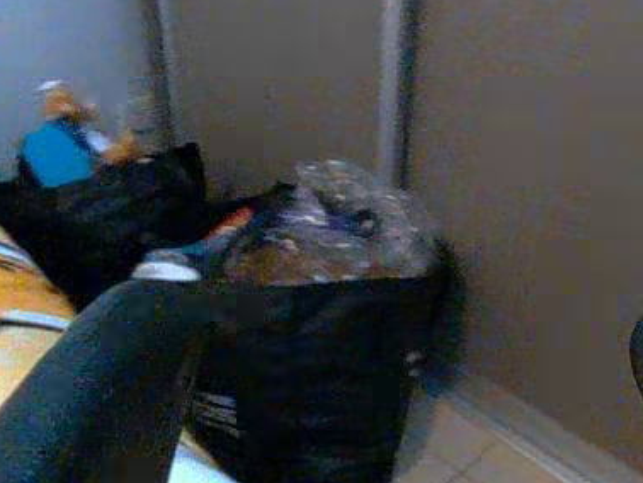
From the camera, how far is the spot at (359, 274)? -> The spot at (359, 274) sits about 35.2 inches away.
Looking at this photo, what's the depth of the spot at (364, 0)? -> Roughly 37.3 inches from the viewpoint.
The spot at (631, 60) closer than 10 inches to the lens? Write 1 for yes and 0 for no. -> 0
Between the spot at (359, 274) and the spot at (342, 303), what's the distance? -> Looks like 2.2 inches.
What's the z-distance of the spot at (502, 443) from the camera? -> Roughly 41.6 inches.
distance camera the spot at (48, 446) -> Depth: 2.5 inches.
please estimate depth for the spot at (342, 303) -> It's 33.7 inches away.
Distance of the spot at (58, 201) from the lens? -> I'd say 43.8 inches.
